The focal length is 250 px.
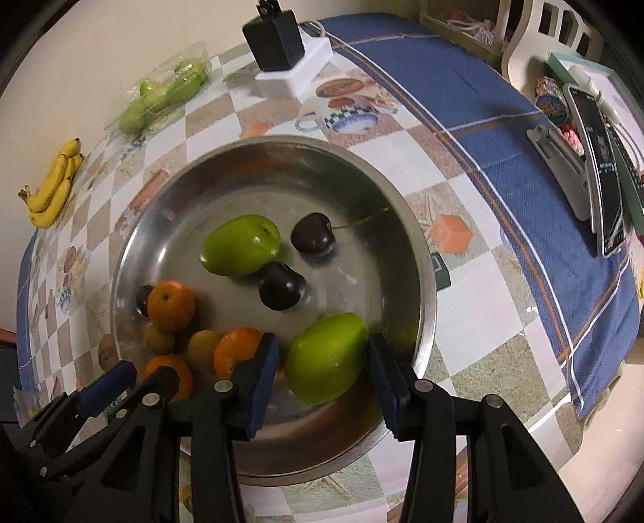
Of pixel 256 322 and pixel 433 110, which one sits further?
pixel 433 110

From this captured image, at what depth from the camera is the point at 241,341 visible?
0.417 feet

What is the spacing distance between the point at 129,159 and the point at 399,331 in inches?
15.20

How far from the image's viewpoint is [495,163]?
6.22 inches

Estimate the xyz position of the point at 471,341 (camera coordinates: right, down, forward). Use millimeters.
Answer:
(97, 42, 133)

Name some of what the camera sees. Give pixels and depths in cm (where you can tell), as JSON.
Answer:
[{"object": "charger", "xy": [276, 38]}, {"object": "green fruit", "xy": [326, 357], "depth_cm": 11.2}]

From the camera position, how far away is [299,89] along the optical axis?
205mm

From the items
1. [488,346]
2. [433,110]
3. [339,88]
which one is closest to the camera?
[488,346]

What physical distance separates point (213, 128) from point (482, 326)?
12.19 inches

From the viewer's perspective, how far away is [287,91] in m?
0.20

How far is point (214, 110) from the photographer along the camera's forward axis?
0.23 m

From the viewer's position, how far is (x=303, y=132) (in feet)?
0.63

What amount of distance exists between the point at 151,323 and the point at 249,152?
159mm

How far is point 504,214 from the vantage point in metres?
0.15

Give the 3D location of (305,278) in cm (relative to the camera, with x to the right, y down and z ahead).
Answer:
(-1.0, 0.1, 16.1)

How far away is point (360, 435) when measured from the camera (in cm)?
10.6

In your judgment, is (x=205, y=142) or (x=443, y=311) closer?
(x=443, y=311)

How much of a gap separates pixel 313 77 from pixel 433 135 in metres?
0.15
